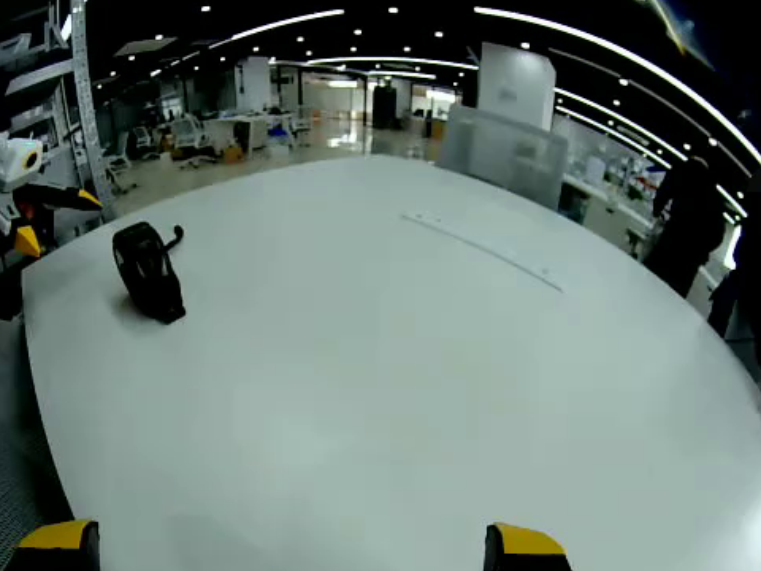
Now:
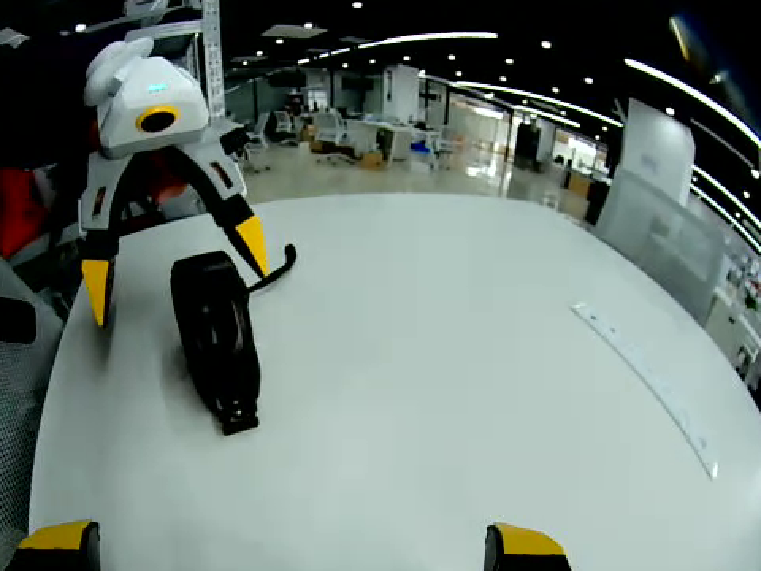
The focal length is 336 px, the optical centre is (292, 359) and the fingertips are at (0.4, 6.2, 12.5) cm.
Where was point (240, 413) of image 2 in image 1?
[176, 310]
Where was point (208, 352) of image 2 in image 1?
[147, 278]
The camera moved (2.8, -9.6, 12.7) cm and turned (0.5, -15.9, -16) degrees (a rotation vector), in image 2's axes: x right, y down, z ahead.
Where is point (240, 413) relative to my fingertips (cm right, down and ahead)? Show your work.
In image 1: (176, 310)
Lens distortion: small
With the camera's turn undone = (176, 310) rotated by (-0.5, 15.9, 16) degrees = (289, 299)
Parallax in y = 299 - 413 = -114 px
Pixels from centre = 299 - 359 = -60 px
Depth = (focal length × move down - pixels from centre × move ahead) / parallax = (336 × (-9.6) - (-60) × 12.7) / (-114) = (-3225.6 - (-762)) / (-114) = -2463.6 / (-114) = 21.6 cm
Right of the camera = (x - centre x) × depth / focal length = (240 - 292) × 21.6 / 336 = -3.3 cm
Down from the camera = (y - centre y) × depth / focal length = (413 - 359) × 21.6 / 336 = 3.5 cm
From the fingertips = (right, down, depth) - fingertips = (-3.3, 3.5, 21.6) - (0.4, 6.2, 12.5) = (-3.7, -2.7, 9.1) cm
Would the fingertips close on that exact spot? no
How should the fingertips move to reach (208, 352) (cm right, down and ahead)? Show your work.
In image 1: (147, 278)
Lens distortion: too large to triangulate
Depth ≈ 21.1 cm
Right of the camera = (x - centre x) × depth / focal length = (208 - 292) × 21.1 / 336 = -5.3 cm
Down from the camera = (y - centre y) × depth / focal length = (352 - 359) × 21.1 / 336 = -0.4 cm
From the fingertips = (right, down, depth) - fingertips = (-5.3, -0.4, 21.1) - (0.4, 6.2, 12.5) = (-5.7, -6.6, 8.6) cm
Would the fingertips close on that exact spot? no
